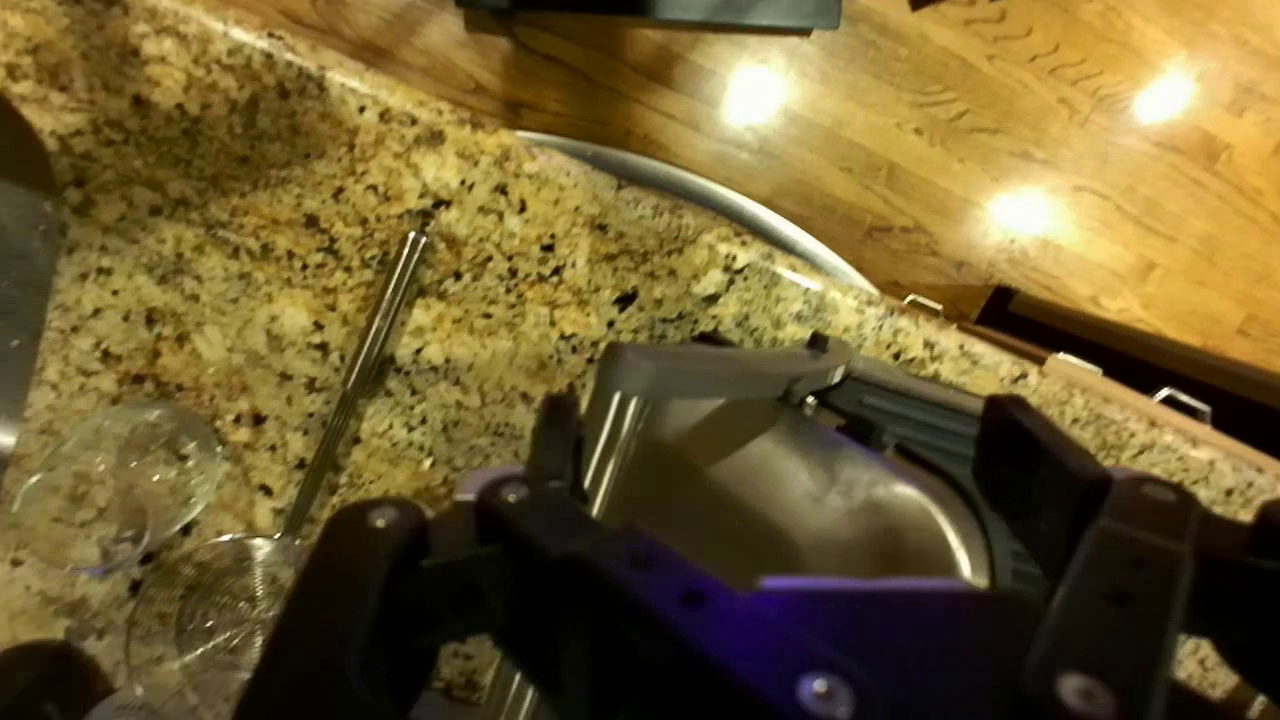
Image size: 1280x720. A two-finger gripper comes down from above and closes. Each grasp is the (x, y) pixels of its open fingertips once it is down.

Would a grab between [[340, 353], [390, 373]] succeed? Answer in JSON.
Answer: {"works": true}

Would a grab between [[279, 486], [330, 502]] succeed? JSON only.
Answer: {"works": false, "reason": "off_balance"}

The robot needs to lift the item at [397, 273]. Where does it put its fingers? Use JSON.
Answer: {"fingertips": [[326, 373], [380, 394]]}

